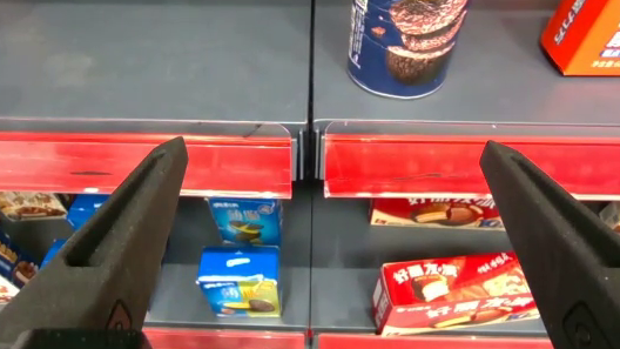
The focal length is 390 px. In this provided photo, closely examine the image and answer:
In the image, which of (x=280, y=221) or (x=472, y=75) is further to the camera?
(x=280, y=221)

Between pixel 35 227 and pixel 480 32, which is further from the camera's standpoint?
pixel 35 227

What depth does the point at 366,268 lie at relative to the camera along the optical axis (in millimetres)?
583

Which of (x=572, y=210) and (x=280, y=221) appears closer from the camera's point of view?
(x=572, y=210)

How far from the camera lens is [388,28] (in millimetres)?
209

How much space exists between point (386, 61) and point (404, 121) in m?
0.04

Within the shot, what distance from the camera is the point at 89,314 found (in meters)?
0.07

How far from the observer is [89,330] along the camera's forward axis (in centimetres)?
6.2

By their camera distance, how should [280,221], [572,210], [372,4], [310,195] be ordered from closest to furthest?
1. [572,210]
2. [372,4]
3. [280,221]
4. [310,195]

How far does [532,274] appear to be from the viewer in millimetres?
98

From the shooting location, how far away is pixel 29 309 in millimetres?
66

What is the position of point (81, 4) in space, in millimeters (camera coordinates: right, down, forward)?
(-190, -142, 314)

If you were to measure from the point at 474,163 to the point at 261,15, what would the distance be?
196 millimetres

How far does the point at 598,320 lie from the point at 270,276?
40.9 centimetres

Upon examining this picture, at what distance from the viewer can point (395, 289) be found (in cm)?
47.0

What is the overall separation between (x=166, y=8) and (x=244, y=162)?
16.7 cm

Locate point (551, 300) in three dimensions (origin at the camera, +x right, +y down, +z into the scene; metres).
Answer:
(0.057, 0.030, 0.091)

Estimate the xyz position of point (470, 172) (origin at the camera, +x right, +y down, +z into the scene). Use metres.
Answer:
(0.098, -0.002, 0.234)

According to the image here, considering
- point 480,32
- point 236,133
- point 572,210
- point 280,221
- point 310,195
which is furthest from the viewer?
point 310,195

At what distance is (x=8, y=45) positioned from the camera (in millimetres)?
282

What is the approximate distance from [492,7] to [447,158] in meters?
0.16

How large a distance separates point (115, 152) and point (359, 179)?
150 millimetres

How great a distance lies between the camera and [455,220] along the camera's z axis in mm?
610
